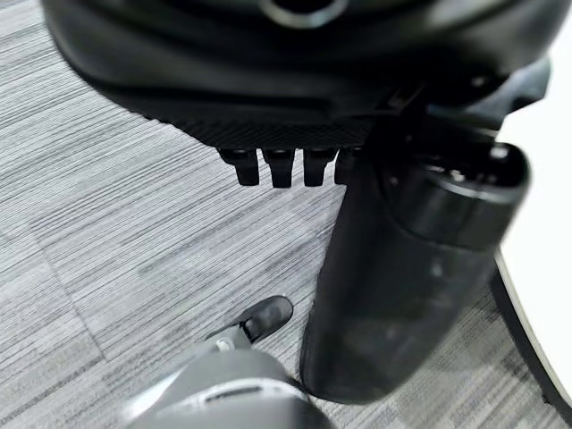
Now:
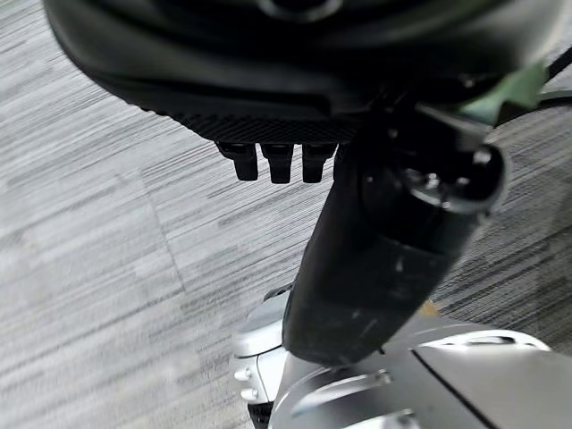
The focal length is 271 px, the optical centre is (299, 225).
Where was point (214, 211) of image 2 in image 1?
[132, 259]
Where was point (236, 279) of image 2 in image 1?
[168, 332]
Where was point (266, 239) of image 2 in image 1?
[198, 280]
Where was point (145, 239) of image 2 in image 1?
[44, 306]
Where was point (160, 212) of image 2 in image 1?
[61, 269]
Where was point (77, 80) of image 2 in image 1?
out of view
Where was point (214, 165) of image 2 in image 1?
[125, 207]
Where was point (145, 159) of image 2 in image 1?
[34, 209]
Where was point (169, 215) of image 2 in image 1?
[73, 272]
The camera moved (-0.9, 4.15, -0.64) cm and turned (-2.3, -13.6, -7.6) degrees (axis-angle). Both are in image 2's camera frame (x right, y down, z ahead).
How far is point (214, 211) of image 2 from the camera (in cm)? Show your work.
Same point in image 1: (132, 259)
Lens distortion: small
With the camera's turn undone = (132, 259) rotated by (2.3, 13.6, 7.6) degrees = (209, 229)
Disparity in y = 229 - 211 = 18 px
Pixels from centre = 229 - 225 = 4 px
Depth = (focal length · move down - pixels from centre · move ahead) / disparity = (271 · 4.15 - 4 · (-0.64)) / 18 = (1124.65 - (-2.56)) / 18 = 1127.21 / 18 = 62.6 cm
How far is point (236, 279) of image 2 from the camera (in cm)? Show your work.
Same point in image 1: (168, 332)
Lens distortion: small
With the camera's turn undone = (168, 332) rotated by (2.3, 13.6, 7.6) degrees = (231, 299)
Disparity in y = 299 - 279 = 20 px
Pixels from centre = 299 - 225 = 74 px
Depth = (focal length · move down - pixels from centre · move ahead) / disparity = (271 · 4.15 - 74 · (-0.64)) / 20 = (1124.65 - (-47.36)) / 20 = 1172.01 / 20 = 58.6 cm
